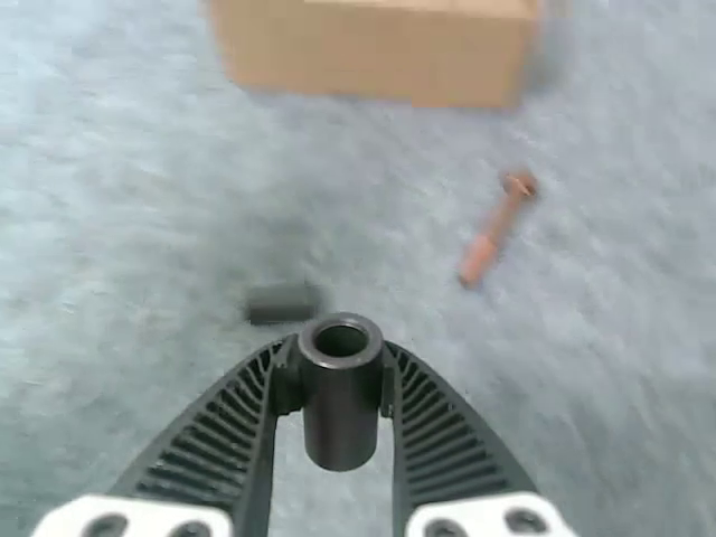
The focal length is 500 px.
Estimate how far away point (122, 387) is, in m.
0.243
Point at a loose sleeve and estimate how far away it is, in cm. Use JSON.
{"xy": [282, 303], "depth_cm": 24.7}
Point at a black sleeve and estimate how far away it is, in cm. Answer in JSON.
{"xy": [338, 386], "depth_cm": 11.5}
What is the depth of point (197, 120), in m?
0.329
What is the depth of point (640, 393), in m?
0.237
